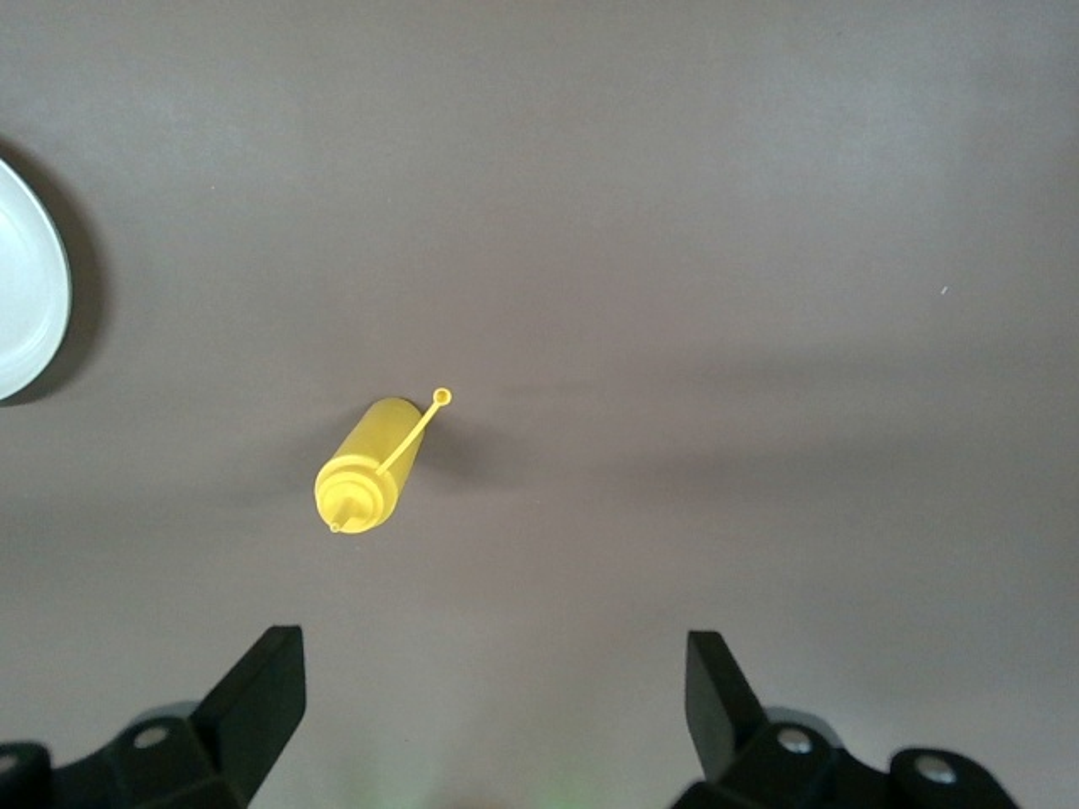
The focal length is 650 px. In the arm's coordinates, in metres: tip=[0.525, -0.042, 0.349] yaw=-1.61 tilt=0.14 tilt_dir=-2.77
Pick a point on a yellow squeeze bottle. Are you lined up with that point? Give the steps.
Yellow squeeze bottle: at (361, 481)
Going straight down, the gripper lands at: (499, 376)
Error right in the picture ≈ -0.079 m
Error up in the picture ≈ -0.030 m
Picture right, in the arm's axes = (cos(yaw), sin(yaw)) = (cos(-1.61), sin(-1.61)) = (-0.039, -0.999)
Picture up, in the arm's axes = (-sin(yaw), cos(yaw)) = (0.999, -0.039)
Move = error right × picture right + error up × picture up = -0.079 × (-0.039, -0.999) + (-0.030) × (0.999, -0.039) = (-0.027, 0.080) m
New position = tip + move = (0.525, -0.042) + (-0.027, 0.080) = (0.498, 0.038) m
Length of the move = √((-0.027)² + 0.080²) = 0.084 m
Lined up (within 0.02 m)? 0.084 ≥ 0.02, so no
